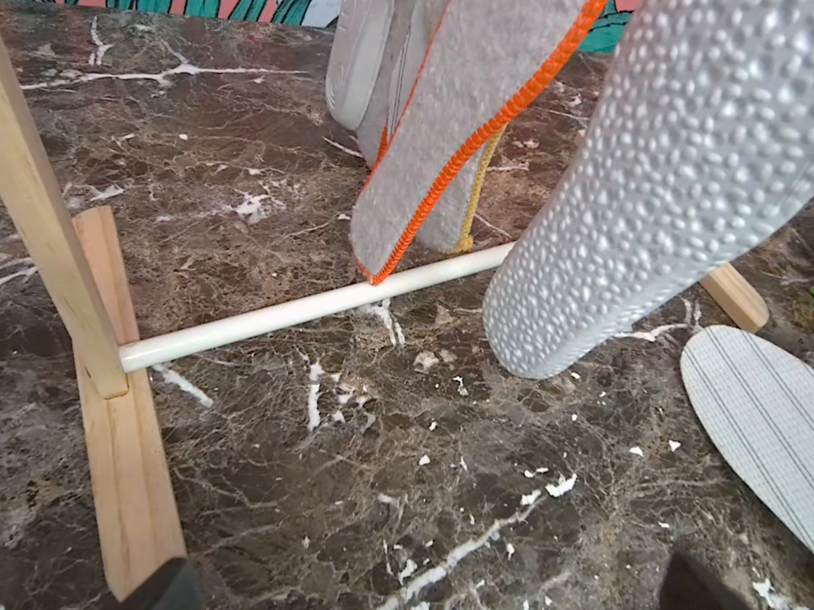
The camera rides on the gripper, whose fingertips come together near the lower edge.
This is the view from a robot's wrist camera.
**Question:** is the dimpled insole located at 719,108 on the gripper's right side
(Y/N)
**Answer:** Y

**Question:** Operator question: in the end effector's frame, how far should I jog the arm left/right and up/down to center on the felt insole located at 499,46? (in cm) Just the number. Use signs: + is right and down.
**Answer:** [3.0, -7.7]

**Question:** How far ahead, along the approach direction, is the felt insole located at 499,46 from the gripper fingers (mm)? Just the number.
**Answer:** 164

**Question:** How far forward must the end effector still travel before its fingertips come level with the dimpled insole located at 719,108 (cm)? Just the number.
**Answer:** 10.2

